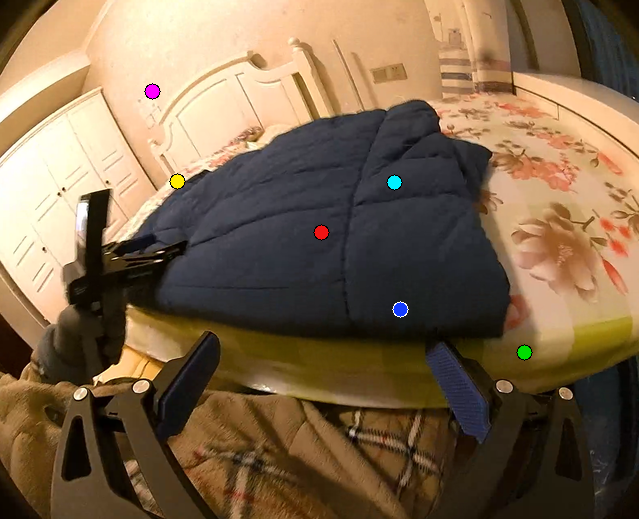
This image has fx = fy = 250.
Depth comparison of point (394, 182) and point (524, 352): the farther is point (394, 182).
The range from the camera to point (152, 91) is 127.6 cm.
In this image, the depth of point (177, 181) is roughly 64.5 cm.
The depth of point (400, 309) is 10.6 cm.
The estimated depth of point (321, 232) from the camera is 13.8 cm.
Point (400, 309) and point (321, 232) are 6.1 cm apart.
